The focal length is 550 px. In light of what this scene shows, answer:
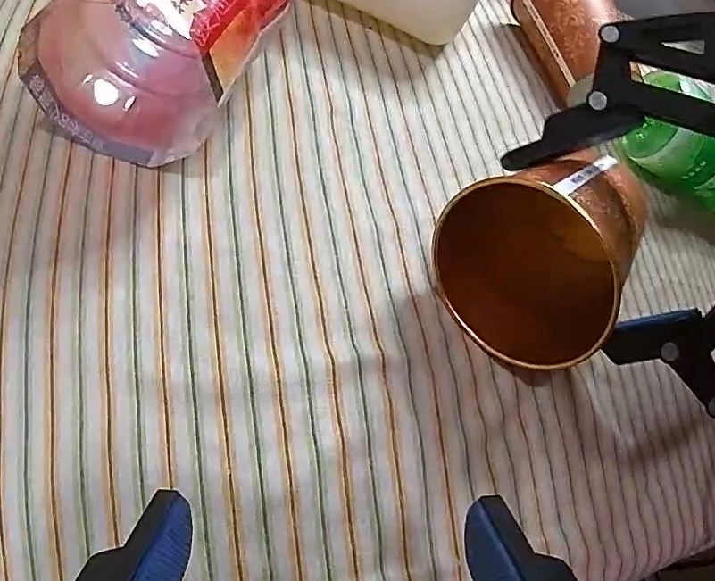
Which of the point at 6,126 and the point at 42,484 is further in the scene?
the point at 6,126

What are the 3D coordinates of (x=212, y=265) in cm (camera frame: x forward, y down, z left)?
(19.0, -1.0, 5.1)

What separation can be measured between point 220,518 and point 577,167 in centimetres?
17.3

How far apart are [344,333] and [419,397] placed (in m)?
0.035

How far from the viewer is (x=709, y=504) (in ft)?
0.707

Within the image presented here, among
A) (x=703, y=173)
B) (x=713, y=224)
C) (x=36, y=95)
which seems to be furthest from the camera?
(x=713, y=224)

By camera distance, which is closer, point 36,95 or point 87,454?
point 87,454

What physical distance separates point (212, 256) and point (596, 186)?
0.139 metres

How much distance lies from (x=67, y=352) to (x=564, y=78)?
0.946ft

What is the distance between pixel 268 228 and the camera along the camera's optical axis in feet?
0.666

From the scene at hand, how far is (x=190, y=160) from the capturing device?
0.682 feet

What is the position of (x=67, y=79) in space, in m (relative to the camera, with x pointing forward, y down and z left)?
(0.166, -0.078, 0.100)

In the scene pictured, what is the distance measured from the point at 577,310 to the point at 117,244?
0.173m

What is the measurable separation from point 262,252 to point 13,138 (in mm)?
117

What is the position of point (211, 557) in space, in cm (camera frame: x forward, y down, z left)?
(14.6, 7.9, 4.4)

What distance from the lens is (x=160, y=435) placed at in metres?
0.159

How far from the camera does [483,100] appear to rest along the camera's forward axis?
11.13 inches

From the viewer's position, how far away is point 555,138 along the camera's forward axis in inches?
7.66

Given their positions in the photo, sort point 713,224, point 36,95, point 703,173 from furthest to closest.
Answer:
point 713,224 → point 703,173 → point 36,95

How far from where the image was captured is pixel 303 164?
0.222 meters

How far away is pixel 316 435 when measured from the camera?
0.173 meters

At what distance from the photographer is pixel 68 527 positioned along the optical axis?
13.6cm

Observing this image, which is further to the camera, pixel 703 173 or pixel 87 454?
pixel 703 173
